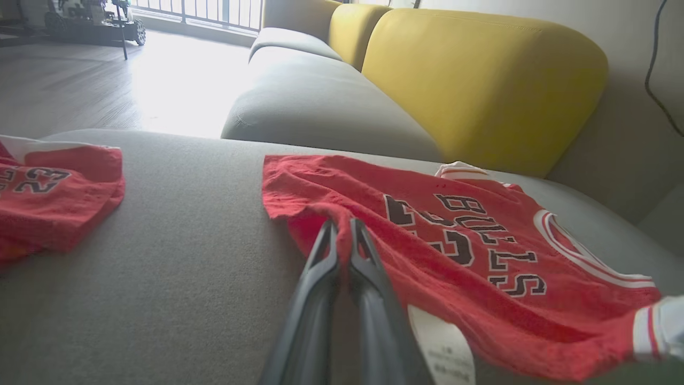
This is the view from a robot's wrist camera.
Question: what is distance of the spot at (101, 289) to the camera
Give it in cm.
Answer: 17.7

Question: the depth at the spot at (304, 30)? Give it in cm.
Answer: 233.7

Question: Please give distance of the spot at (78, 295) from the spot at (304, 30). Give it in cm.
Answer: 261.9

